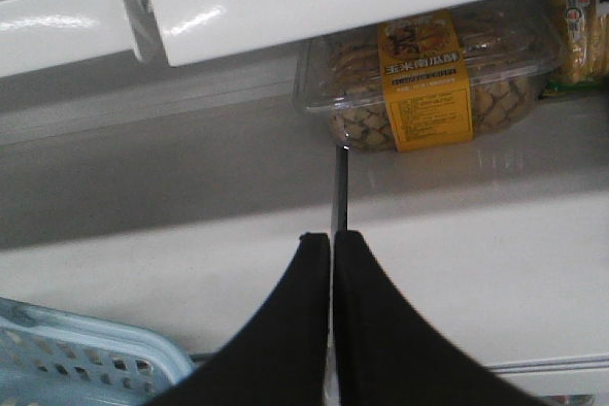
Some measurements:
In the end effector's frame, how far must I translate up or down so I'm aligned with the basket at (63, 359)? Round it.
You'd move 20 centimeters down.
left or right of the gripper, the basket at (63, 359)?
Left, no doubt.
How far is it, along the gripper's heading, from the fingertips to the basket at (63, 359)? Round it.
That'd be 18 centimeters.
